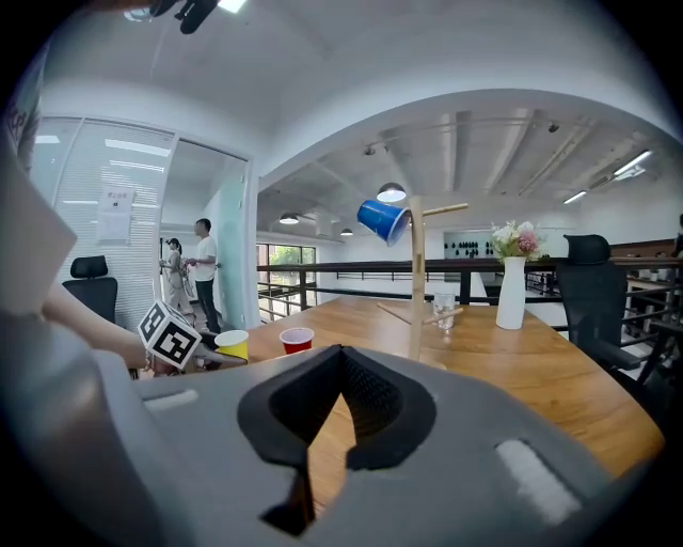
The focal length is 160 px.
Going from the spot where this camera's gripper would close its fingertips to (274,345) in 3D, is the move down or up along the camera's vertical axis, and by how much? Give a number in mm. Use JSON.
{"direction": "down", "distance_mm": 169}

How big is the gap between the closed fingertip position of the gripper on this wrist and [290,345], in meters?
0.226

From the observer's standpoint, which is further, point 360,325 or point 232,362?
point 360,325

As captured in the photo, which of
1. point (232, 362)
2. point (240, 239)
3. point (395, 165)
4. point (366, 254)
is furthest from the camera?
point (366, 254)

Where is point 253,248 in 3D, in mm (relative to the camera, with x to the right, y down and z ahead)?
(-1050, -215, 1728)

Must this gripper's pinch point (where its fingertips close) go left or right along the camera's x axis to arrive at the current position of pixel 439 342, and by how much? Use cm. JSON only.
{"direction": "right", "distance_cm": 27.5}

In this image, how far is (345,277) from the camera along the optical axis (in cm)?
720.5

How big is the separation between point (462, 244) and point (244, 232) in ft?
24.644

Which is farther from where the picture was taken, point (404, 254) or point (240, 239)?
point (404, 254)

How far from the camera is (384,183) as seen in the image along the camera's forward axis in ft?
14.700

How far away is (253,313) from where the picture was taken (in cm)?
171.2

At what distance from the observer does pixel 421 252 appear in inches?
9.56

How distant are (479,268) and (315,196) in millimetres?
5315

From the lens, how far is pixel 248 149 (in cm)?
154.9

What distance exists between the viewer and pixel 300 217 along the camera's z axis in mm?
4681

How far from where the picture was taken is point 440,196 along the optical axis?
5.128 m

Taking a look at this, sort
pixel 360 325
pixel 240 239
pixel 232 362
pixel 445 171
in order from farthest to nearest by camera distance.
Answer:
pixel 445 171 → pixel 240 239 → pixel 360 325 → pixel 232 362

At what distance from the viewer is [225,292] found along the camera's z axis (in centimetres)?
194.2

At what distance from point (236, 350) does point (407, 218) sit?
1.341 ft

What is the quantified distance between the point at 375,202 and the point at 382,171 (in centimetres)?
447.1

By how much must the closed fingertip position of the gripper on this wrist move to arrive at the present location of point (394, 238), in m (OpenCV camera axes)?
(0.092, -0.100, 0.151)

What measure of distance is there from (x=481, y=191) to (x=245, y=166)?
6861 mm

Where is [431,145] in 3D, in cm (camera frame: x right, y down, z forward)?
(201.2, -275.7, 287.7)

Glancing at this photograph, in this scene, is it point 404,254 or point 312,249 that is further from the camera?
point 312,249

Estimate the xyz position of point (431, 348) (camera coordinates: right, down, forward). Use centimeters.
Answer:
(23.0, 21.4, 36.2)

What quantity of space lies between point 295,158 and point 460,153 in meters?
4.114

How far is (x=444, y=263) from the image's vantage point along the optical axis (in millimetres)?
864
